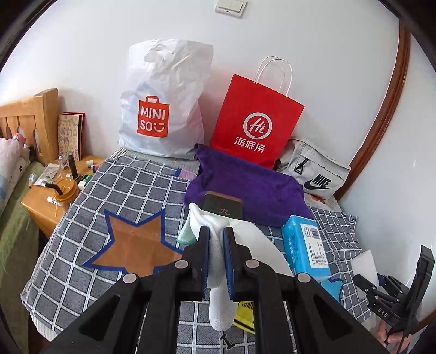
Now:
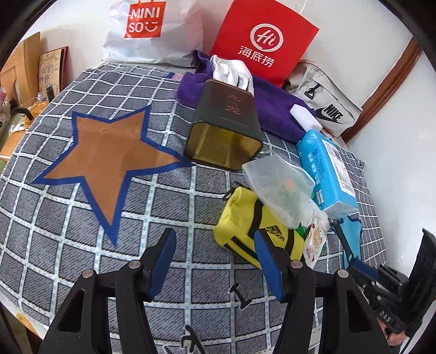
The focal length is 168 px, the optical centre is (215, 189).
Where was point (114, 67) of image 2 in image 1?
[130, 160]
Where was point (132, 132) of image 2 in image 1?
[154, 236]
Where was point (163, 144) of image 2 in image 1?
[177, 246]
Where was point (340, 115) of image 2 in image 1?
[328, 181]
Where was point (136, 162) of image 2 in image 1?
[159, 260]
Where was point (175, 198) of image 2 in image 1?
hidden
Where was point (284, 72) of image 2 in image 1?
[274, 155]
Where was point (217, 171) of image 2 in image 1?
hidden
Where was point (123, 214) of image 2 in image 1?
hidden
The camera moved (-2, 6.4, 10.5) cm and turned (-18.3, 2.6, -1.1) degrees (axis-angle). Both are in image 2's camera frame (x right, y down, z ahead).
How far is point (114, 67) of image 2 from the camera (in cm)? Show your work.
Same point in image 1: (130, 160)
Lens distortion: too large to triangulate
Depth by eye ≈ 24.5 cm
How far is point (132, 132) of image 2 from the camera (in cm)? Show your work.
Same point in image 1: (154, 236)
Lens distortion: too large to triangulate
Depth by eye ≈ 18.8 cm
